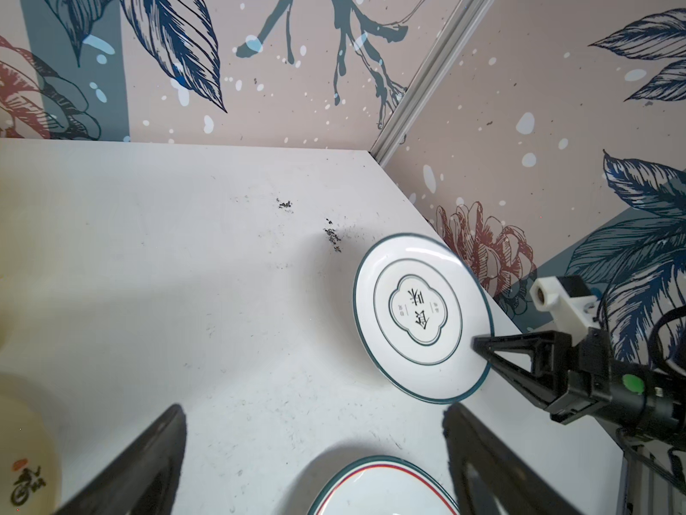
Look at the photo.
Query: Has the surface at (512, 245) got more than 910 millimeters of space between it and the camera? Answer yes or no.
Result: No.
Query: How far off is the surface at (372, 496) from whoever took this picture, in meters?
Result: 0.266 meters.
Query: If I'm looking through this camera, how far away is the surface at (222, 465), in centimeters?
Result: 22.9 centimeters.
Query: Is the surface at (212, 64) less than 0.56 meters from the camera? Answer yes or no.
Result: Yes.
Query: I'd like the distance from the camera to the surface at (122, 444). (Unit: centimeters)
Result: 20.4 centimeters.
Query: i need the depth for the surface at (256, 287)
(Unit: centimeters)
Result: 34.2 centimeters.
